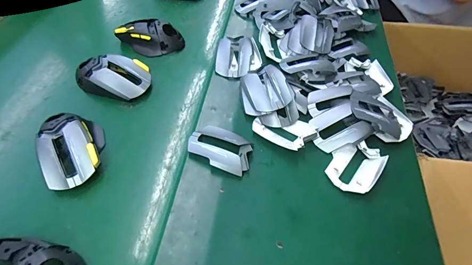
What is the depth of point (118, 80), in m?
0.438
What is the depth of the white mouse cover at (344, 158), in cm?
38.7
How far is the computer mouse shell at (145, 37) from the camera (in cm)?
52.0
